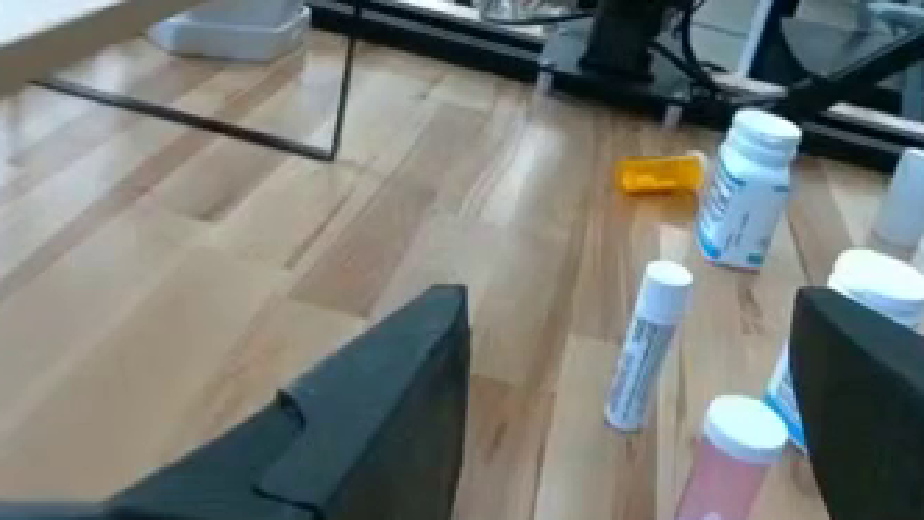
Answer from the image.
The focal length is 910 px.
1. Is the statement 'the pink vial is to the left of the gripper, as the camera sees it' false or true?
false
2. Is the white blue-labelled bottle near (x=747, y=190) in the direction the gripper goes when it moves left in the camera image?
no
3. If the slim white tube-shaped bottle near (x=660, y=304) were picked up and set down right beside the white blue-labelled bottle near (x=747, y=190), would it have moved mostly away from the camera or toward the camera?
away from the camera
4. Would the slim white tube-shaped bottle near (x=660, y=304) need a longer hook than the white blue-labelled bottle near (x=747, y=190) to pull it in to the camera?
no
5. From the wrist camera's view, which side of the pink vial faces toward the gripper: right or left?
left
